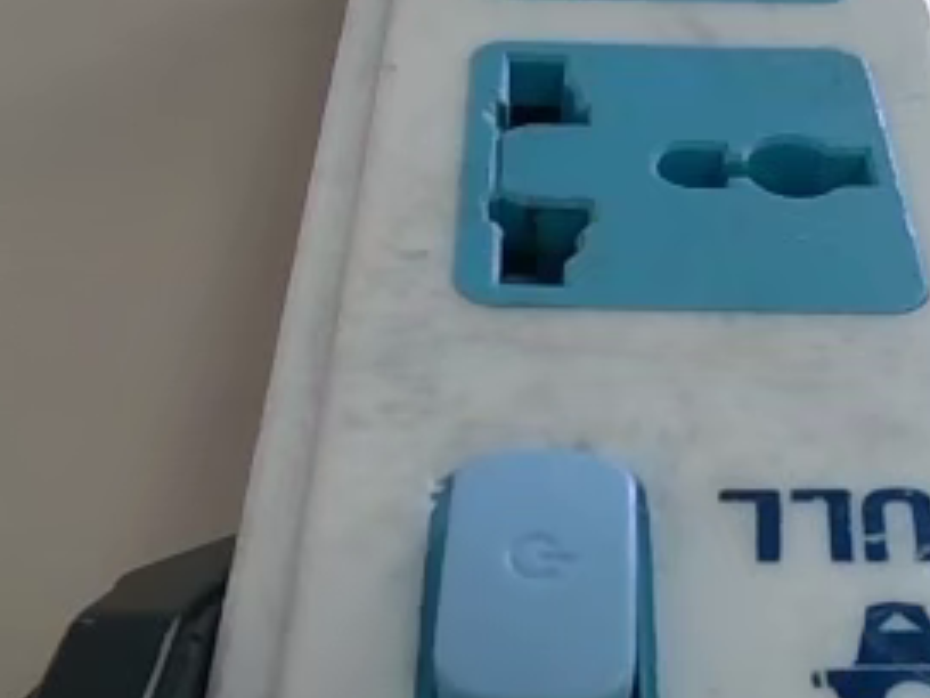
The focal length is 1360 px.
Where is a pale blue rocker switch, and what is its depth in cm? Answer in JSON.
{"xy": [538, 600], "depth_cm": 7.3}
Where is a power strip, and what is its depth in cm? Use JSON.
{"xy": [716, 402], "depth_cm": 8.7}
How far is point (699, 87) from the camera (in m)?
0.111
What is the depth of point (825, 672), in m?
0.074
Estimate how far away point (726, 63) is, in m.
0.113
